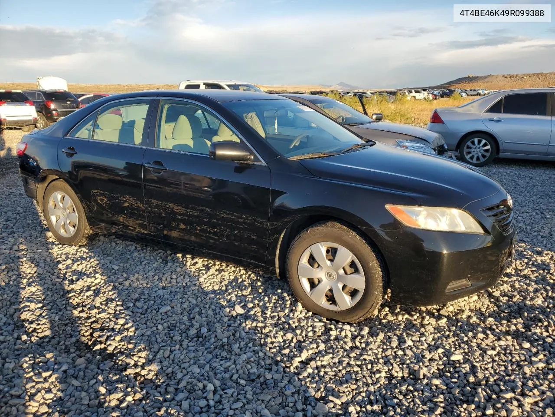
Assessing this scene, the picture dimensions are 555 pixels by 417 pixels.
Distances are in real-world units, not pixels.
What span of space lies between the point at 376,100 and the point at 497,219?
63.9 ft

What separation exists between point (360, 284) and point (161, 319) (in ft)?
5.04

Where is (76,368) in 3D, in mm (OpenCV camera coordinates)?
(-1288, 1024, 2768)

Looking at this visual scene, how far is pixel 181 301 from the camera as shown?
359 cm

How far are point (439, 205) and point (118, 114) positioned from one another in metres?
3.25

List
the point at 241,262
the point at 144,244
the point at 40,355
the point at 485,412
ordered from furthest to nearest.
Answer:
1. the point at 144,244
2. the point at 241,262
3. the point at 40,355
4. the point at 485,412

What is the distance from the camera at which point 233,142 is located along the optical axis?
3441mm

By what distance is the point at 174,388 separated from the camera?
8.50 feet

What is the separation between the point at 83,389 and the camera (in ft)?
8.47

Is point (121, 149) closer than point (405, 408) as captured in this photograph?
No

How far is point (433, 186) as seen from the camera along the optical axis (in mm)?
3072

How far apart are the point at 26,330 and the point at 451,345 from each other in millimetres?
3088

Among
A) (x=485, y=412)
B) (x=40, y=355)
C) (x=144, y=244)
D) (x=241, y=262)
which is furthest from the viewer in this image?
(x=144, y=244)

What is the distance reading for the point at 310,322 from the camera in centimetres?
327

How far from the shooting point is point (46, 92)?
17.8 m

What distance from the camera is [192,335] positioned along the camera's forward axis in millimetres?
3135

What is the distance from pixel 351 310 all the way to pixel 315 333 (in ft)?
1.04

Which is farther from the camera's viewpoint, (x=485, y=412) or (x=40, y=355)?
(x=40, y=355)

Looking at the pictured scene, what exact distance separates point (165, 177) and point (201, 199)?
17.3 inches

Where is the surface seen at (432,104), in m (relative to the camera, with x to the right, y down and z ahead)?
(10.07, -6.73, 28.11)

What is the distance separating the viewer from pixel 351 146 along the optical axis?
4.04 m

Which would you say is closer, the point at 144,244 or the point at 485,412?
the point at 485,412

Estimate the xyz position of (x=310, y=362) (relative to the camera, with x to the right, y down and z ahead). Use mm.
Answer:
(217, 1006, 2818)
